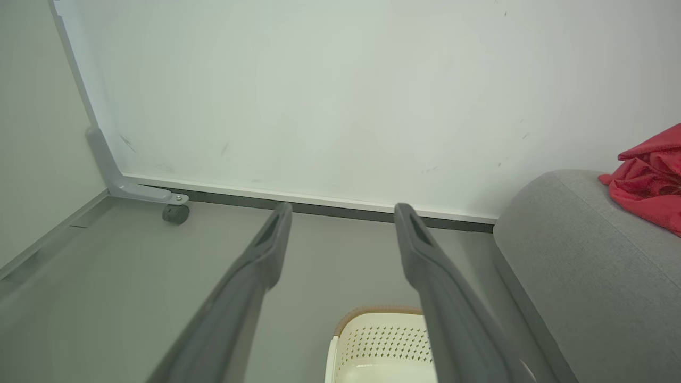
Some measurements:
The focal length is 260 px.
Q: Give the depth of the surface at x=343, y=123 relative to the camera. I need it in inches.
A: 25.4 in
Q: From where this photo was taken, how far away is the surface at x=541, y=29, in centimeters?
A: 52.7 cm
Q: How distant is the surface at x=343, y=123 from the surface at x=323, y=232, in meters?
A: 0.316 m
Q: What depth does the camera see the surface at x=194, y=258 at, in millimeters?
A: 622 mm
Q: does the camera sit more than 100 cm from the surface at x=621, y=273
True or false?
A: False
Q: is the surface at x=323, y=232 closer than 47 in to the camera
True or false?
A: True
